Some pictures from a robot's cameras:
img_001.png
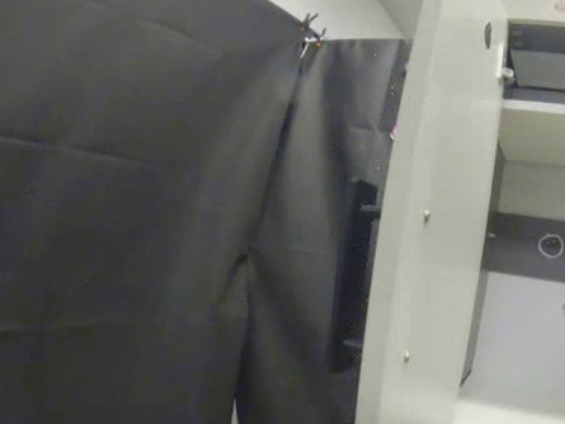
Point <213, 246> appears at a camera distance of 1045 millimetres.
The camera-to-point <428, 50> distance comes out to 230 millimetres.
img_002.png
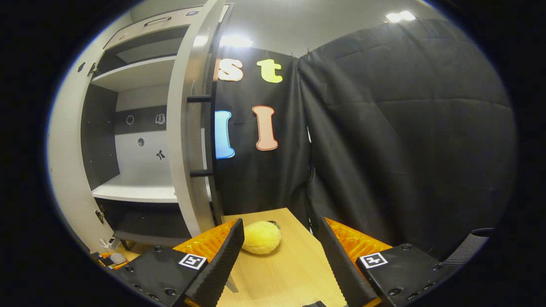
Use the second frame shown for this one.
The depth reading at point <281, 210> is 926 millimetres.
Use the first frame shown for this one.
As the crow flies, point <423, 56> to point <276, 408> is 1040 millimetres.
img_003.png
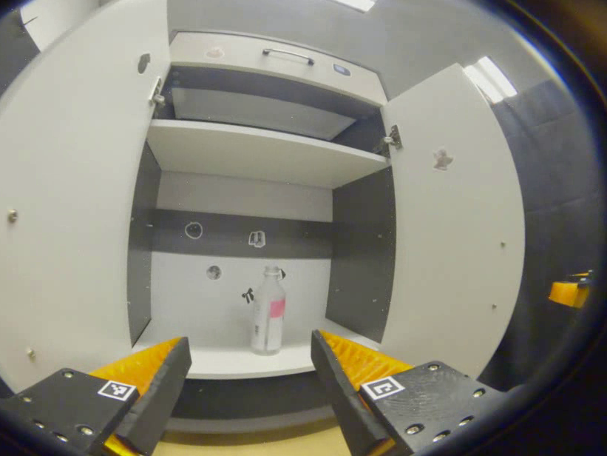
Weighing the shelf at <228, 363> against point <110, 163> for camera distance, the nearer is point <110, 163>.
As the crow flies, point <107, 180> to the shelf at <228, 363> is 398 millimetres.
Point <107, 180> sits 179 millimetres from the camera.
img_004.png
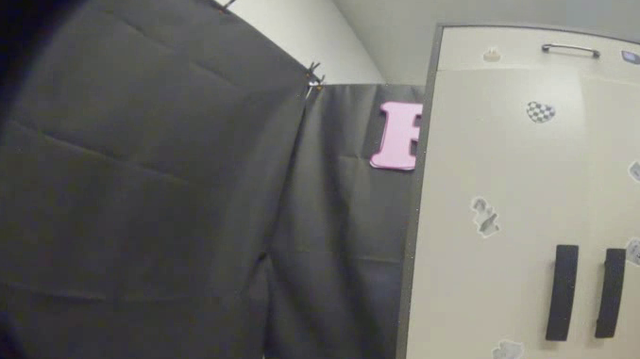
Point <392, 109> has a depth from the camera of 1164 millimetres.
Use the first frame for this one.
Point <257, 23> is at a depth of 1177 millimetres.
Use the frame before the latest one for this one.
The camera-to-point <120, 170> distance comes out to 209 millimetres.
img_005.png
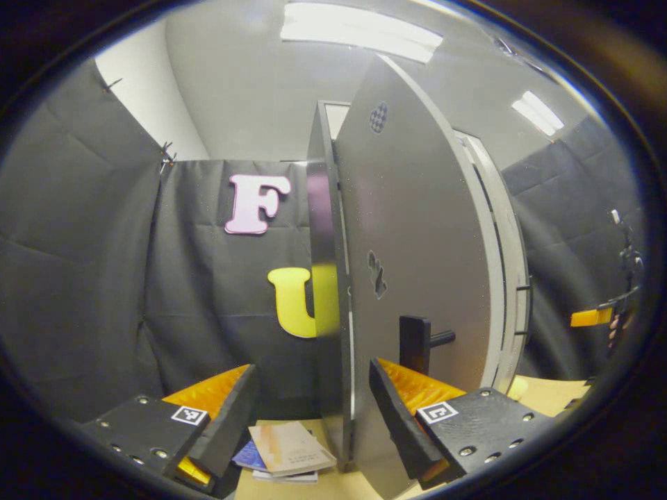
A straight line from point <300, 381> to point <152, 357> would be 572 millimetres long.
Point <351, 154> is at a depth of 357 millimetres.
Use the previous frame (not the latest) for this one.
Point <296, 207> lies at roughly 1132 millimetres from the camera.
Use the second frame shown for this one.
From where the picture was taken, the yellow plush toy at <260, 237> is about 535 millimetres away.
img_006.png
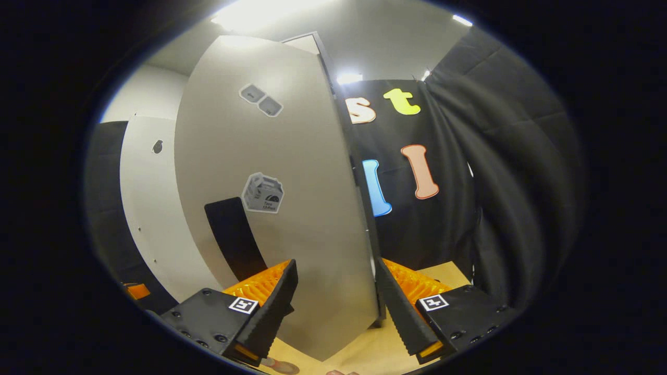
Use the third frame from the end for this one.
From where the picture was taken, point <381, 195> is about 1038 millimetres away.
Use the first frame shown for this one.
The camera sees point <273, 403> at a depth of 992 millimetres.
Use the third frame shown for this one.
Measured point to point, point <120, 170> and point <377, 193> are 511 millimetres apart.
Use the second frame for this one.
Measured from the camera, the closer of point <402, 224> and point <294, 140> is point <402, 224>.
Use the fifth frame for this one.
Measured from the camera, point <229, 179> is 898 millimetres away.
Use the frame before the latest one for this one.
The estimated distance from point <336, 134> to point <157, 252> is 792 millimetres.
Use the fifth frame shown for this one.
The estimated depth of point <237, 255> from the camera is 798 millimetres.
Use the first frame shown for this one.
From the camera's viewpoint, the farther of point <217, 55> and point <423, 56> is point <217, 55>.
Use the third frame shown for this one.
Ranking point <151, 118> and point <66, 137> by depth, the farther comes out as point <151, 118>.
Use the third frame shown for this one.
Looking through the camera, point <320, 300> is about 703 millimetres away.
